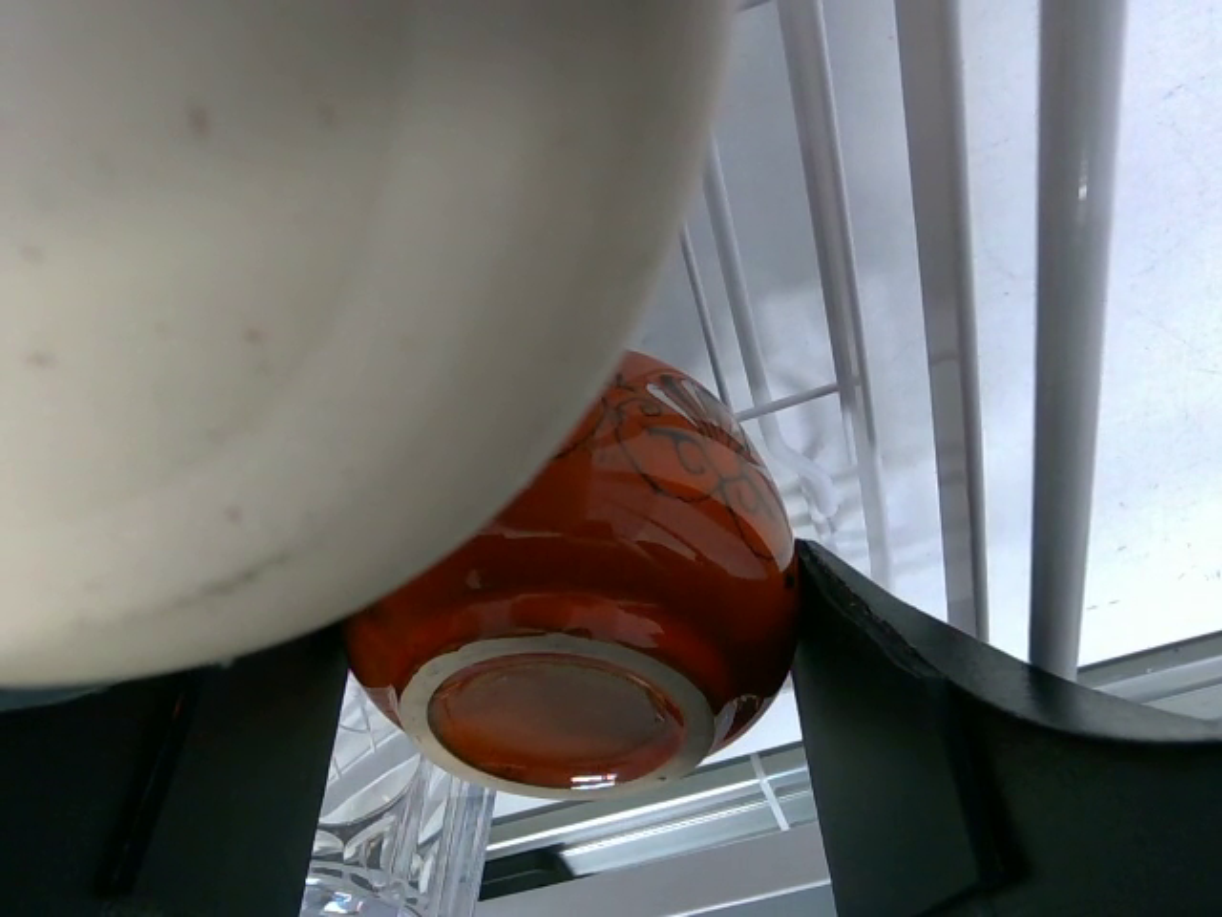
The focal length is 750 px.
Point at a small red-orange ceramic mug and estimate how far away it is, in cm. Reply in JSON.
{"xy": [600, 640], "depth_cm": 10.5}
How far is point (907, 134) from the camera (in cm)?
18.8
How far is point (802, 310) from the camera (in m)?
0.21
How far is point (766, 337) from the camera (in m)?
0.22
